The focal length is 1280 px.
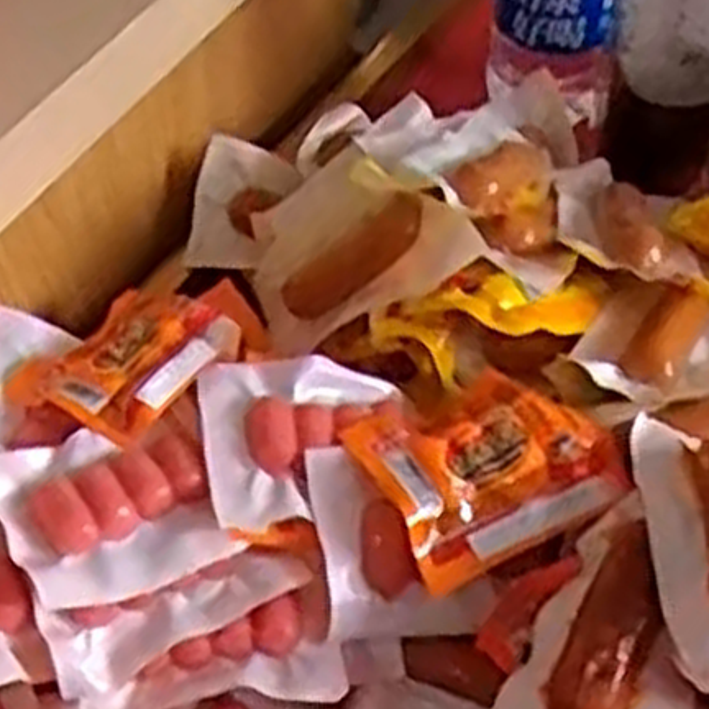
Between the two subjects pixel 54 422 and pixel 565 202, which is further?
pixel 565 202

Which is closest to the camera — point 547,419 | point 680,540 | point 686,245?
point 680,540

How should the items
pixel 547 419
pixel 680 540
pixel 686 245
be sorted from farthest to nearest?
1. pixel 686 245
2. pixel 547 419
3. pixel 680 540

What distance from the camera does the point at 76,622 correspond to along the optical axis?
1.402ft

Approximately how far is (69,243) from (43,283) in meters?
0.021

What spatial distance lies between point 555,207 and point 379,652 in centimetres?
20.8

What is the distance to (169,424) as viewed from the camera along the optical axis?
0.471 m

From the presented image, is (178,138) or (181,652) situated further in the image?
(178,138)

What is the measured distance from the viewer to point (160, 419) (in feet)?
1.541

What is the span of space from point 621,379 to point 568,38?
0.234 m

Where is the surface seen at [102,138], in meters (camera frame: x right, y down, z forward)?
(-0.105, -0.090, 0.532)

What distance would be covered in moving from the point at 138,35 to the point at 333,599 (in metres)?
0.245

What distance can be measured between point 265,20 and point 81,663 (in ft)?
1.101

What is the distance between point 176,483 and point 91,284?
0.160 m

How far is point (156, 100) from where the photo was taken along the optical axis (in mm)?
562

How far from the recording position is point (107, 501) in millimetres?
453

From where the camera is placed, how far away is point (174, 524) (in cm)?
44.9

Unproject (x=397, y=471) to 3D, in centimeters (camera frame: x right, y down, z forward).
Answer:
(1.5, 4.1, 45.1)

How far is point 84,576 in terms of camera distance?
0.433m

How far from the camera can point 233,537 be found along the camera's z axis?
0.446m

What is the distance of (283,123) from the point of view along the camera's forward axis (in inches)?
27.45

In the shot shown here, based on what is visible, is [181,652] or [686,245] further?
[686,245]

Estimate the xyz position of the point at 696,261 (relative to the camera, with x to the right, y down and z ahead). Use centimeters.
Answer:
(14.5, -3.9, 55.5)
